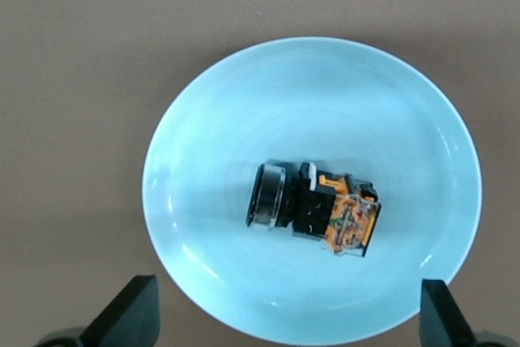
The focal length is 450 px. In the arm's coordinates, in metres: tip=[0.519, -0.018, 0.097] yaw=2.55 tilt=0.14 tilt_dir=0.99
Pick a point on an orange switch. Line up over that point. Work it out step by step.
Orange switch: at (318, 208)
Spot straight below the gripper: (300, 206)
Gap right in the image ≈ 0.009 m
Gap up in the image ≈ -0.001 m
Image right, in the arm's axes = (cos(yaw), sin(yaw)) = (cos(2.55), sin(2.55)) = (-0.830, 0.558)
Image up, in the arm's axes = (-sin(yaw), cos(yaw)) = (-0.558, -0.830)
Move = gap right × image right + gap up × image up = 0.009 × (-0.830, 0.558) + (-0.001) × (-0.558, -0.830) = (-0.007, 0.006) m
Target = tip + move = (0.519, -0.018) + (-0.007, 0.006) = (0.512, -0.012) m
Distance to move = √((-0.007)² + 0.006²) = 0.009 m
Already lined up (within 0.02 m)? 0.009 < 0.02, so yes
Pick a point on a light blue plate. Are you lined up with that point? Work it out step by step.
Light blue plate: at (216, 148)
Spot straight below the gripper: (300, 206)
Gap right in the image ≈ -0.048 m
Gap up in the image ≈ 0.023 m
Image right, in the arm's axes = (cos(yaw), sin(yaw)) = (cos(2.55), sin(2.55)) = (-0.830, 0.558)
Image up, in the arm's axes = (-sin(yaw), cos(yaw)) = (-0.558, -0.830)
Move = gap right × image right + gap up × image up = -0.048 × (-0.830, 0.558) + 0.023 × (-0.558, -0.830) = (0.027, -0.046) m
Target = tip + move = (0.519, -0.018) + (0.027, -0.046) = (0.546, -0.064) m
Distance to move = √(0.027² + (-0.046)²) = 0.053 m
Lined up (within 0.02 m)? 0.053 ≥ 0.02, so no
